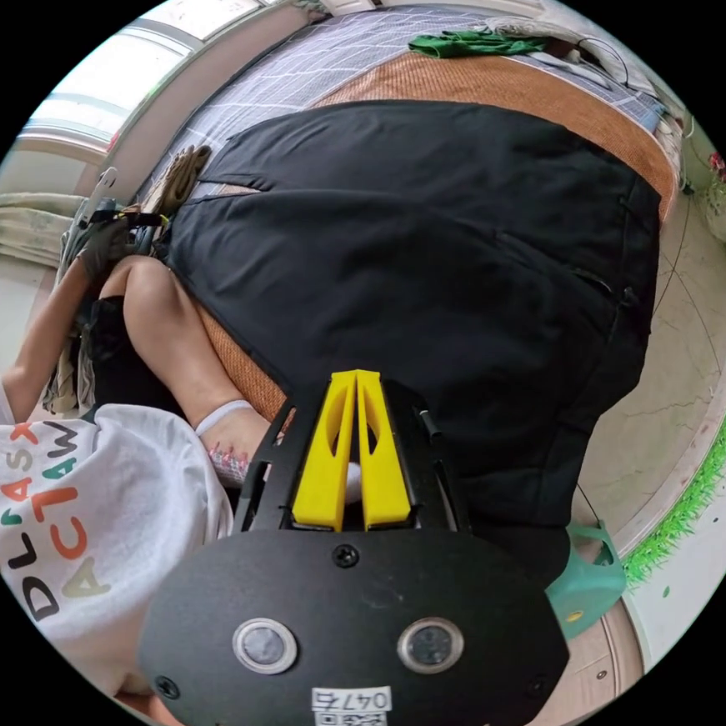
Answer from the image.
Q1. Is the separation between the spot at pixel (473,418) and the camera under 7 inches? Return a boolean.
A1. false

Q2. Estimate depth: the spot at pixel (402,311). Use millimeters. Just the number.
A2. 304

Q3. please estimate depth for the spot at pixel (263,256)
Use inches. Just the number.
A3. 16.7

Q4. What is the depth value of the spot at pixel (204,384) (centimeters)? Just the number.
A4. 41.2

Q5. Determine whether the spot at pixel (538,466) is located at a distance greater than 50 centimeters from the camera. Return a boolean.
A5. false

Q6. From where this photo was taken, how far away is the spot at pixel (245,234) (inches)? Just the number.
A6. 18.0

